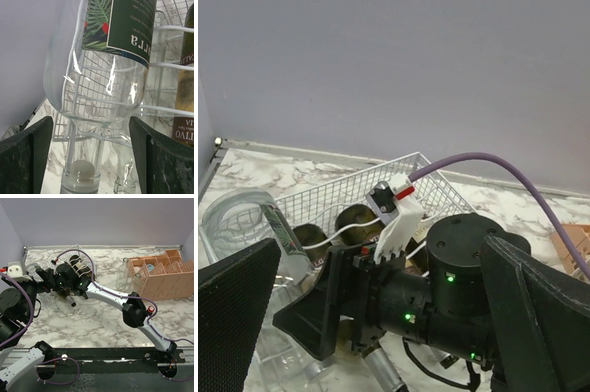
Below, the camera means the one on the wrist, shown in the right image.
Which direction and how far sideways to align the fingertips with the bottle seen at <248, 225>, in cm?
left 17.3cm
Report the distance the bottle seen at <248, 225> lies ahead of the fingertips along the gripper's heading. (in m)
0.176m
